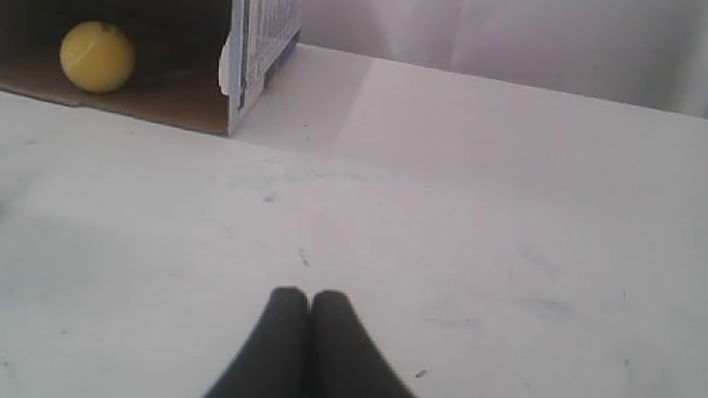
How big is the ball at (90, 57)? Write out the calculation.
Physical span ≈ 5.8 cm
Edges: (60, 57), (133, 57)
Span in pixels = 133 - 60 = 73 px
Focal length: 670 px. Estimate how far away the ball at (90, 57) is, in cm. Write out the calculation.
Depth = focal length · physical span / span in pixels = 670 · 5.8 / 73 = 53.2 cm
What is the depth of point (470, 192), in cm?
51.7
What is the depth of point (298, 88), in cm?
65.0
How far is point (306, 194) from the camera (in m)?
0.490
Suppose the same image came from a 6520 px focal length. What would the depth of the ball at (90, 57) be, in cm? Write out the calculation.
Depth = focal length · physical span / span in pixels = 6520 · 5.8 / 73 = 518.0 cm
